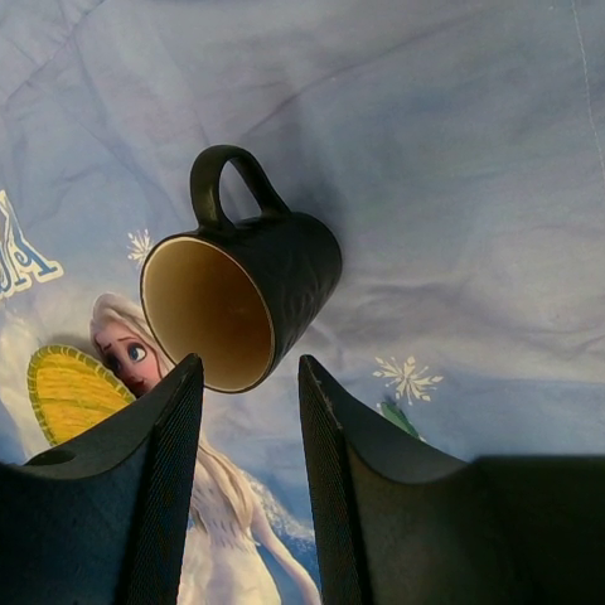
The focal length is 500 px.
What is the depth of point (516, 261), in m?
0.192
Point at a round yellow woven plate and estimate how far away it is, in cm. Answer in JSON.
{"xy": [74, 393], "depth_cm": 43.4}
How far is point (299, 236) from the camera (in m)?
0.213
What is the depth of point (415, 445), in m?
0.080
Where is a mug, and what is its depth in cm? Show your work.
Location: (232, 293)
Endpoints: (167, 355), (282, 202)
Size in pixels = sqrt((282 - 167)^2 + (355 - 202)^2) = 191 px
Physical size ≈ 8.4 cm
Depth = focal length * physical size / size in pixels = 500 * 8.4 / 191 = 22.0 cm
